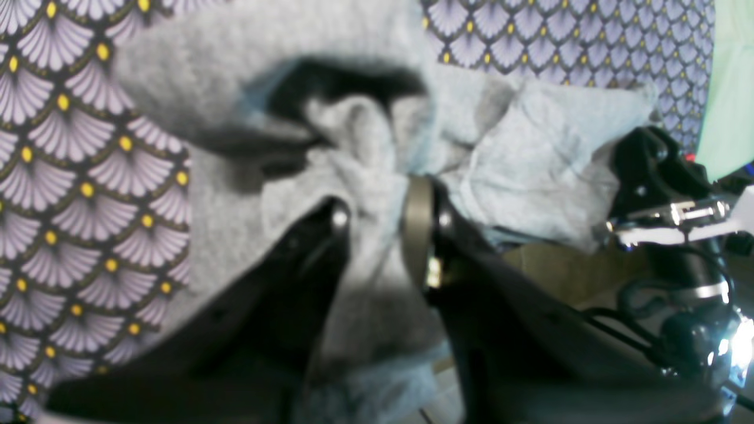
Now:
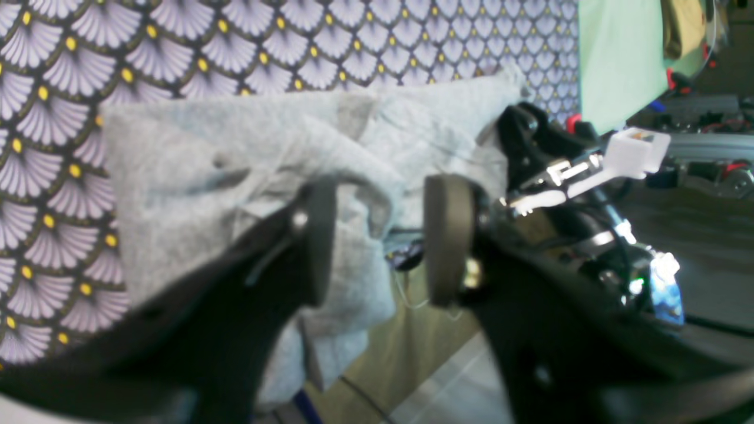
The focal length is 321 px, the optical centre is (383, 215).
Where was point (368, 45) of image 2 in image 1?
[520, 31]
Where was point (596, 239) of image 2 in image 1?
[699, 291]
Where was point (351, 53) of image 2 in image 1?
[503, 36]
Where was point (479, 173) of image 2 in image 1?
[584, 190]
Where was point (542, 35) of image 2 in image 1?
[682, 62]
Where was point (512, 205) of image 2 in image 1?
[617, 233]
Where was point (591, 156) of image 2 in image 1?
[719, 203]
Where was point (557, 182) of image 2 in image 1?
[676, 221]
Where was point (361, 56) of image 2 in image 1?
[511, 42]
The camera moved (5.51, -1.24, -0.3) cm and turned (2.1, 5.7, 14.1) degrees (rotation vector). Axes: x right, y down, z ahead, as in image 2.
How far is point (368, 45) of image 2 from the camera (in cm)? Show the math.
In image 1: (520, 31)
Lens distortion: small
Without the rotation = (520, 31) rotated by (-2.1, -5.7, -14.1) degrees = (437, 29)
Shift in x = 437 − 368 = 69 px
Pixels from centre = 437 − 383 = 54 px
Depth = (focal length × move right − pixels from centre × move ahead) / shift = (321 × 5.51 − 54 × (-0.3)) / 69 = (1768.71 − (-16.2)) / 69 = 1784.91 / 69 = 25.9 cm
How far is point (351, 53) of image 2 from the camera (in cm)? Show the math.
In image 1: (503, 36)
Lens distortion: small
Without the rotation = (503, 36) rotated by (-2.1, -5.7, -14.1) degrees = (423, 36)
Shift in x = 423 − 351 = 72 px
Pixels from centre = 423 − 383 = 40 px
Depth = (focal length × move right − pixels from centre × move ahead) / shift = (321 × 5.51 − 40 × (-0.3)) / 72 = (1768.71 − (-12)) / 72 = 1780.71 / 72 = 24.7 cm
